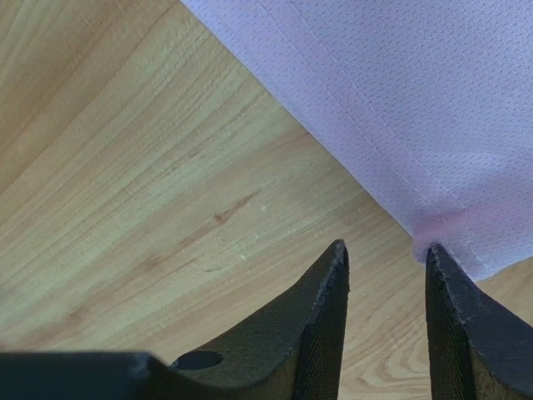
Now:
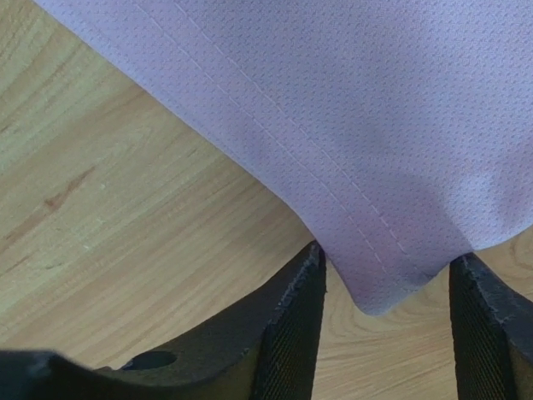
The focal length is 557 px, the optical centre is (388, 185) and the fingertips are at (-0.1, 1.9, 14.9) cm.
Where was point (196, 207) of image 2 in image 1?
[339, 231]
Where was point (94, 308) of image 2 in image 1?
[240, 308]
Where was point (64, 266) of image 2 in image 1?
[222, 270]
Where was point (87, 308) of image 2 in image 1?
[235, 308]
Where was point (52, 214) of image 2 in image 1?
[219, 227]
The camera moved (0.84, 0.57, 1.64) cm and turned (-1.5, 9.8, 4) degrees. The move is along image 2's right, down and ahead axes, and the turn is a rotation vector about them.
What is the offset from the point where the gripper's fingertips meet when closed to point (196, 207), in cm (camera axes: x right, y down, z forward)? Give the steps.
In image 1: (339, 231)
Lens distortion: small
Corrected for the turn = (339, 231) rotated by (1.5, -9.8, -4) degrees = (244, 224)
Parallax in x = 244 - 196 = 48 px
Pixels from centre = 244 - 388 = -144 px
Depth = (focal length * move right - pixels from centre * move ahead) / parallax = (557 * 0.84 - (-144) * 1.64) / 48 = (467.88 - (-236.16)) / 48 = 704.04 / 48 = 14.7 cm
Right of the camera = (x - centre x) * depth / focal length = (196 - 388) * 14.7 / 557 = -5.1 cm
Down from the camera = (y - centre y) * depth / focal length = (207 - 185) * 14.7 / 557 = 0.6 cm
From the fingertips = (right, down, depth) - fingertips = (-5.1, 0.6, 14.7) - (-0.1, 1.9, 14.9) = (-5.0, -1.3, -0.2) cm
Would the fingertips close on that exact spot? no
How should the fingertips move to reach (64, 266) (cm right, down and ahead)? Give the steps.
In image 1: (222, 270)
Lens distortion: small
Corrected for the turn = (222, 270) rotated by (1.5, -9.8, -4) degrees = (119, 276)
Parallax in x = 119 - 64 = 55 px
Pixels from centre = 119 - 388 = -269 px
Depth = (focal length * move right - pixels from centre * move ahead) / parallax = (557 * 0.84 - (-269) * 1.64) / 55 = (467.88 - (-441.16)) / 55 = 909.04 / 55 = 16.5 cm
Right of the camera = (x - centre x) * depth / focal length = (64 - 388) * 16.5 / 557 = -9.6 cm
Down from the camera = (y - centre y) * depth / focal length = (266 - 185) * 16.5 / 557 = 2.4 cm
From the fingertips = (right, down, depth) - fingertips = (-9.6, 2.4, 16.5) - (-0.1, 1.9, 14.9) = (-9.5, 0.5, 1.6) cm
Would the fingertips close on that exact spot? no
